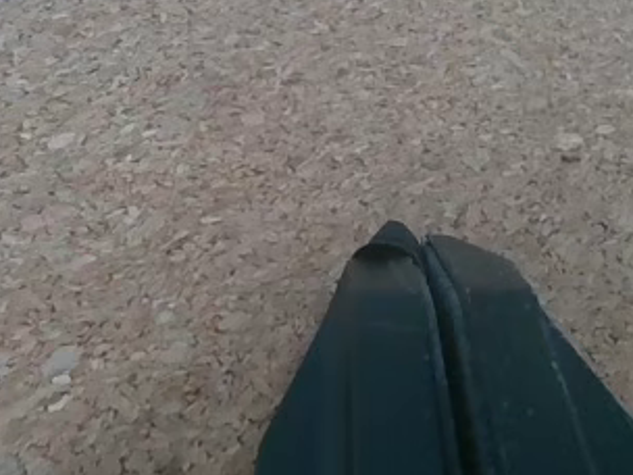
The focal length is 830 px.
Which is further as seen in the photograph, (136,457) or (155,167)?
(155,167)

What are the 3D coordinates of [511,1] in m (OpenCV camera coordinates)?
(0.035, -0.042, 0.142)

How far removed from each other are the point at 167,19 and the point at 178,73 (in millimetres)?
14

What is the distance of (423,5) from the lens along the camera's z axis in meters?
0.140

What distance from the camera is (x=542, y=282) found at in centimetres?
10.6

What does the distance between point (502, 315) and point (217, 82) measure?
0.065m

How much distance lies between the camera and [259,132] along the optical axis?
0.120 meters

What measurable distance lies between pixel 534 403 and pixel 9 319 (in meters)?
0.063

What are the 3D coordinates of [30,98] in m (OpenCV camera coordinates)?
(-0.042, -0.021, 0.122)

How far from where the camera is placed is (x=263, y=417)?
0.308 ft

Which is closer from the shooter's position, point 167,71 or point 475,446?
point 475,446

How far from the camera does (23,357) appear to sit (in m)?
0.097

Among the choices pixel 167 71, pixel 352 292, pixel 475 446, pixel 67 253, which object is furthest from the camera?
pixel 167 71

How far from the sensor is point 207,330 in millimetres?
100

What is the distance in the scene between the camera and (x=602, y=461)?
0.065 metres

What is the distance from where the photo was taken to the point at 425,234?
0.334 ft

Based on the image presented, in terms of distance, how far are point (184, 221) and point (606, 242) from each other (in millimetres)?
57

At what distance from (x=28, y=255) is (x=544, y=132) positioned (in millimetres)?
75

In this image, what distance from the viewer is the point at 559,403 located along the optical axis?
0.226 feet

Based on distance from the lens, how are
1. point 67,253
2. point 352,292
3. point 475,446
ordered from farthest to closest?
1. point 67,253
2. point 352,292
3. point 475,446

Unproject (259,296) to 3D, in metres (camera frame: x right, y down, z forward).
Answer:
(-0.007, 0.007, 0.103)

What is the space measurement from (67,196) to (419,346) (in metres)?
0.057

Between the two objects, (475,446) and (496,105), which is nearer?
(475,446)
